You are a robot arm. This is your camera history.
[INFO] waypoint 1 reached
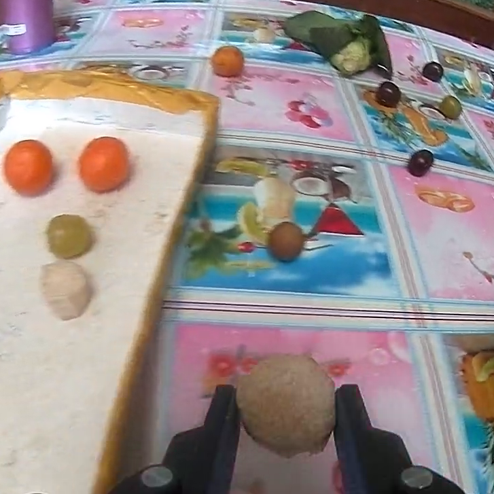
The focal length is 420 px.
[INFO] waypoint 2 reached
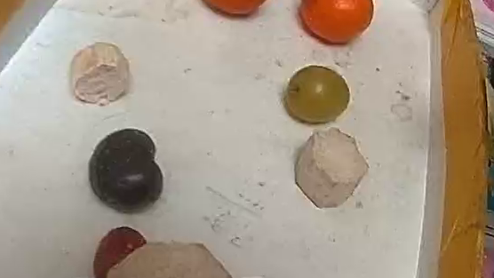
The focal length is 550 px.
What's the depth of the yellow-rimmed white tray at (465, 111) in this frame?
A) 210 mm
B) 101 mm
A
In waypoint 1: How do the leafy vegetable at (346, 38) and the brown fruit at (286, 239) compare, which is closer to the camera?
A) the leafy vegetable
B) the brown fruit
B
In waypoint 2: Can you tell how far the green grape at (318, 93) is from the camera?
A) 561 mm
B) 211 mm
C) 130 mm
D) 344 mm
B
